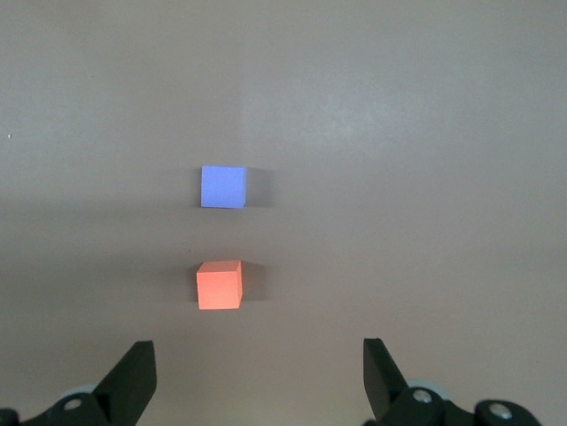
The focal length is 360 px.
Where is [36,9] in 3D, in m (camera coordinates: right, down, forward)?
(-0.369, -0.303, 0.527)

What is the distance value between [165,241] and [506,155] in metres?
0.573

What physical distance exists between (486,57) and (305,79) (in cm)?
28.1

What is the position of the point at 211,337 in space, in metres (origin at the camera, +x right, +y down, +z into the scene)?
(-0.127, 0.219, 0.619)

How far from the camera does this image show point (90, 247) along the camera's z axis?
58.9 centimetres

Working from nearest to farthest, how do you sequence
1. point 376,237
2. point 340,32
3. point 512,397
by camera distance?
point 340,32
point 376,237
point 512,397

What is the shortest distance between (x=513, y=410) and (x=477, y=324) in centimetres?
61.4

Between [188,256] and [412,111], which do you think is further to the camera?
[188,256]

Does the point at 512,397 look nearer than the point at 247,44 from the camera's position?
No

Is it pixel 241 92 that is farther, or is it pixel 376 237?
pixel 376 237

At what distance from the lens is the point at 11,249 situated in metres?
0.587

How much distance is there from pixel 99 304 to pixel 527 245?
739 millimetres

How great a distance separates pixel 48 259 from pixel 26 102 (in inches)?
10.06

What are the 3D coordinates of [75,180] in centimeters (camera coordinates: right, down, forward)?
(-33.8, -5.2, 57.0)

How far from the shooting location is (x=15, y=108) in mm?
550

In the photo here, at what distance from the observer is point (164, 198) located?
0.576 m

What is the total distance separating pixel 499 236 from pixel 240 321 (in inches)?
18.22

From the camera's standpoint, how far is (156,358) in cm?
62.4

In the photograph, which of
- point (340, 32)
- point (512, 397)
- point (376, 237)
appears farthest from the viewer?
point (512, 397)

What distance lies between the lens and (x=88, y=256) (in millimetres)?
591

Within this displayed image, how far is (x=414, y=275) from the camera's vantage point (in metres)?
0.601

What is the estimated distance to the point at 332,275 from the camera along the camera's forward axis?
0.600 meters

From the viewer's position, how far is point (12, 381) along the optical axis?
0.626 m
